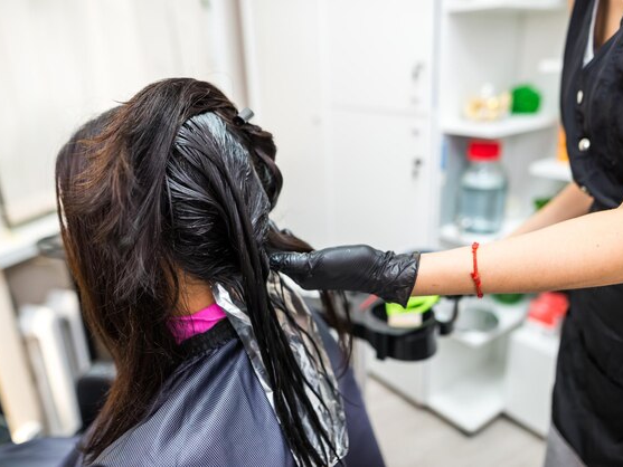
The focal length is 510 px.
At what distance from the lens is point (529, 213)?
6.48 ft

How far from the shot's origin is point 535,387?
182 cm

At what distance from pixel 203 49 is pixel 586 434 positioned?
1.87m

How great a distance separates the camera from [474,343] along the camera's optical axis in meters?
1.78

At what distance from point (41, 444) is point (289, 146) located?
146cm

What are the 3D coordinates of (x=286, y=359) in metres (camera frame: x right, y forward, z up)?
(-0.04, 0.79, -0.19)

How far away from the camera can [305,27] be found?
1.93m

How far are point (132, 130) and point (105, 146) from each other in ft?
0.14

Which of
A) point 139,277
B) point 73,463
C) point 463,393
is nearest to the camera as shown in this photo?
point 139,277

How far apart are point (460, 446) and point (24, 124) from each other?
6.23 ft

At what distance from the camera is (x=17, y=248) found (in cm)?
163

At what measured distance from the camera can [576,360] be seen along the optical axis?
3.25 ft

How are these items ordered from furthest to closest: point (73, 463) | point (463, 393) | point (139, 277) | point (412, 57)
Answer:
point (463, 393) → point (412, 57) → point (73, 463) → point (139, 277)

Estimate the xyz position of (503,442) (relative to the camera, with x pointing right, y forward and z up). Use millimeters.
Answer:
(724, 1892, -789)

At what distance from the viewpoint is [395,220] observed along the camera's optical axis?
189 cm

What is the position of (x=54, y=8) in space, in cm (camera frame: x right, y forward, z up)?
(-82, 165, 72)

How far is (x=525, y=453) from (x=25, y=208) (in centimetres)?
197

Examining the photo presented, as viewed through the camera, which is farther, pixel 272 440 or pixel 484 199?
pixel 484 199

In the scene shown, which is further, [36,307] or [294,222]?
[294,222]

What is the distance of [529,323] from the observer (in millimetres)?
1829

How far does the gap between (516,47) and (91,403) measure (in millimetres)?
1784

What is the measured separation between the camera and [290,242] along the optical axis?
82 centimetres

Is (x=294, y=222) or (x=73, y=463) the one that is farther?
(x=294, y=222)
